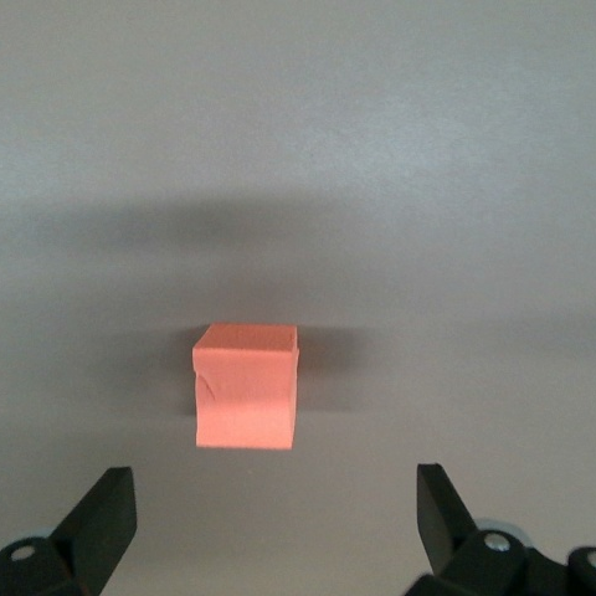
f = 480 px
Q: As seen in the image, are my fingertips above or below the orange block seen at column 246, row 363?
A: Below
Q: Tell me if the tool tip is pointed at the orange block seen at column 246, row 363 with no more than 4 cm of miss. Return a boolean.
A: True
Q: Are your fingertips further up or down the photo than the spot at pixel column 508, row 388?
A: Down
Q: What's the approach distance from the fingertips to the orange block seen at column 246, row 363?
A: 0.131 m
